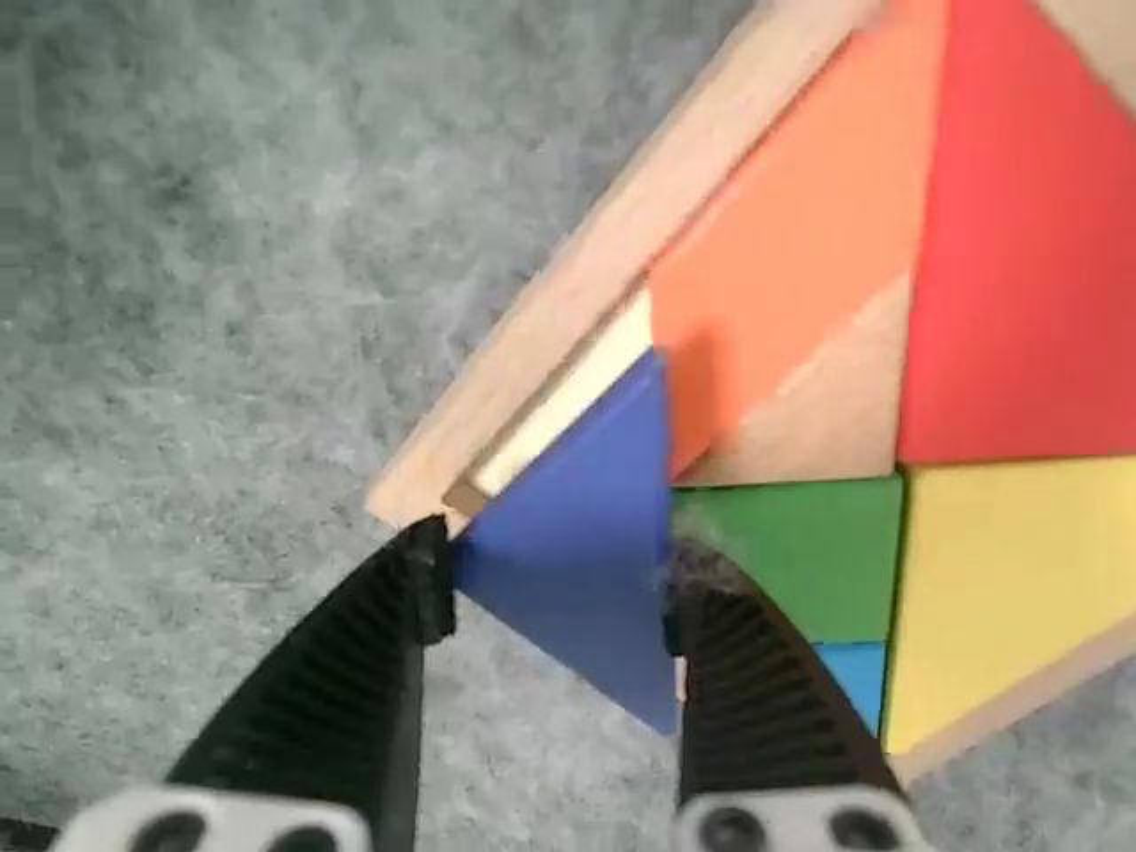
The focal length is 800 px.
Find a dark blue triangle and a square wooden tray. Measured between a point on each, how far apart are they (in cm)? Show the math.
Dark blue triangle: at (577, 535), depth ≈ 11.9 cm
Square wooden tray: at (604, 240), depth ≈ 10.9 cm
Gap across the image ≈ 4.2 cm
Depth gap = 11.9 - 10.9 = 1.0 cm
Distance = √(gap across the image² + depth gap²) = √(4.2² + 1.0²) = 4.3 cm
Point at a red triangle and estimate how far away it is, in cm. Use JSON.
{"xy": [1021, 267], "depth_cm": 10.5}
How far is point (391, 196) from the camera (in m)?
0.116
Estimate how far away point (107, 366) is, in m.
0.134
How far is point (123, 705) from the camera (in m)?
0.179
